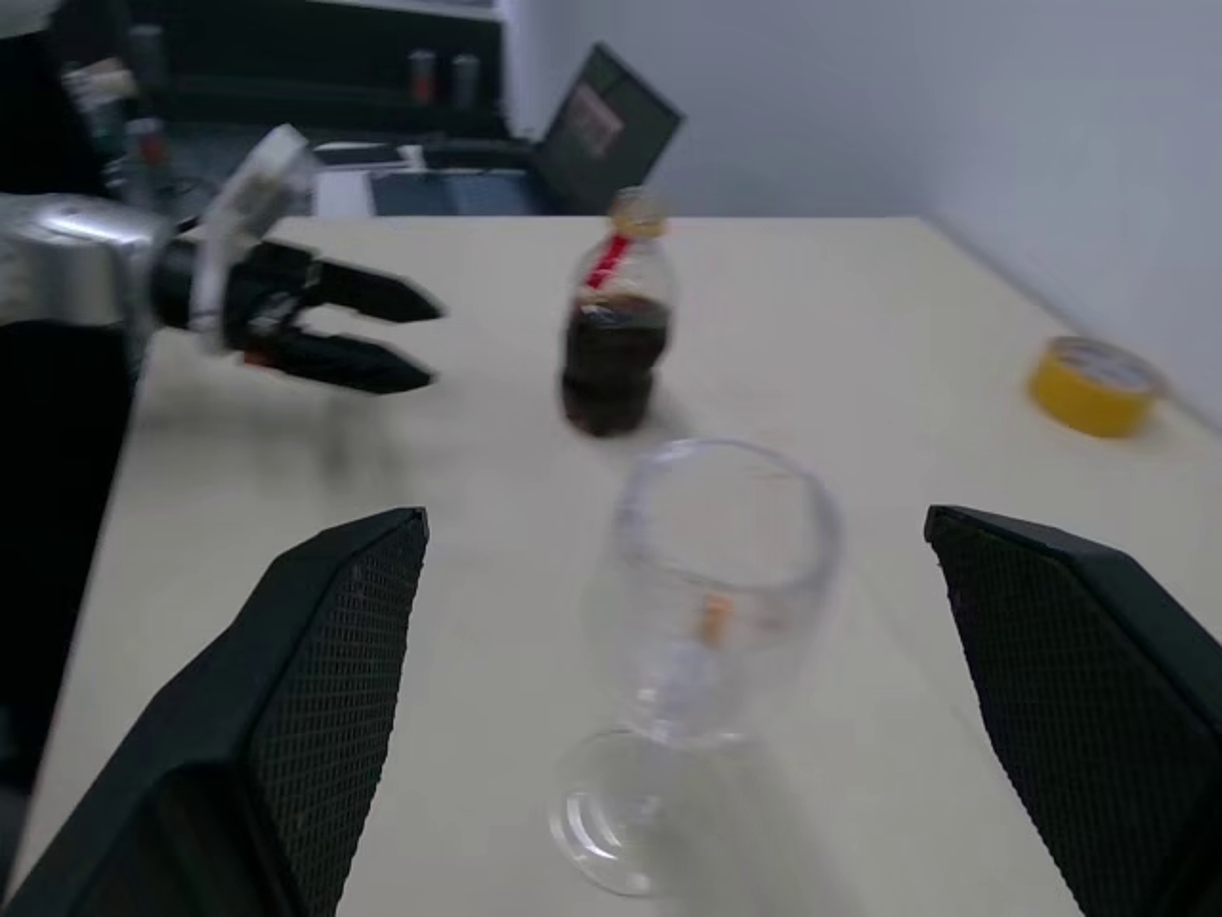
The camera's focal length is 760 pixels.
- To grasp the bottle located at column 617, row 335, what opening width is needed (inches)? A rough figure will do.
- About 2 in, judging by the image.
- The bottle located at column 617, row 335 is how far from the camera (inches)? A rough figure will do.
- 17 in, roughly.
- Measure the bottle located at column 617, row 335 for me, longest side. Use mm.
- Roughly 147 mm at its longest.
